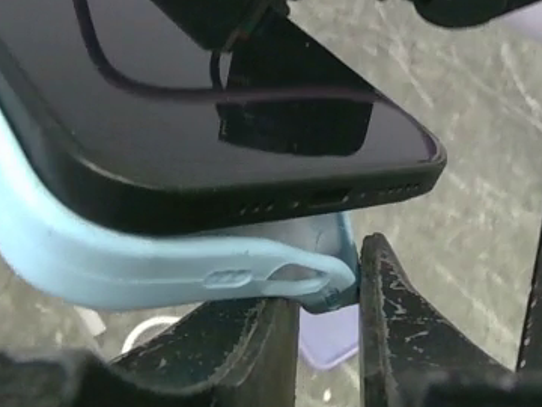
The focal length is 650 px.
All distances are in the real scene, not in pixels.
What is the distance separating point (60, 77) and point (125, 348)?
1.247ft

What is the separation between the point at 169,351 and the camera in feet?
0.274

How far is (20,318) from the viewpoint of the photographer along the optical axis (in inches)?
17.80

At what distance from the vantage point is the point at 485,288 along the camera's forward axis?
539mm

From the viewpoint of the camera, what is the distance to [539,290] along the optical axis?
1.800 feet

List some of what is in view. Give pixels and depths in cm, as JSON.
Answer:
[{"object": "black phone", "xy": [176, 59], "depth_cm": 11.5}, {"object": "light-blue case", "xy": [101, 255], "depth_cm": 8.5}]

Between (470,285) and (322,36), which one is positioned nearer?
(470,285)

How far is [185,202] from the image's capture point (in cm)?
8.7

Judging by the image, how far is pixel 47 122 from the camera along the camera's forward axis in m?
0.087

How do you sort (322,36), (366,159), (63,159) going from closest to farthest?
(63,159), (366,159), (322,36)

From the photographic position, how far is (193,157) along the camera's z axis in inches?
3.62

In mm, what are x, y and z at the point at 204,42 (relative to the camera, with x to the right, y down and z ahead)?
(-12, -30, 124)

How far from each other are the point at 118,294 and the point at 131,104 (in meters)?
0.027

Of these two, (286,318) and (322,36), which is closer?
(286,318)

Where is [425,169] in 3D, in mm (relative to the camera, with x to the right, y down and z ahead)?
(28, -6, 114)

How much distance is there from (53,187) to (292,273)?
0.123 feet

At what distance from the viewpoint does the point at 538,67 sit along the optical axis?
725mm
